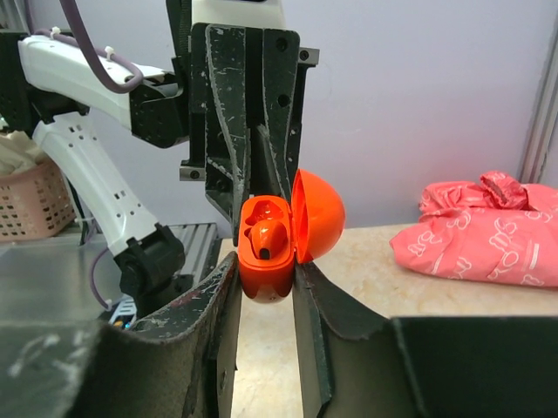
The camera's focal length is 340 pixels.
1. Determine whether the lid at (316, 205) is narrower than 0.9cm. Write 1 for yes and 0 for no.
0
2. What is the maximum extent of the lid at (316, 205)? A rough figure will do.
about 3cm
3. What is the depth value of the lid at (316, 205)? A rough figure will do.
about 13cm
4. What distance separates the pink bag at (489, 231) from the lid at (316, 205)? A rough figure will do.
about 54cm
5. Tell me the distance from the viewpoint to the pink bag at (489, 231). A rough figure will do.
about 55cm
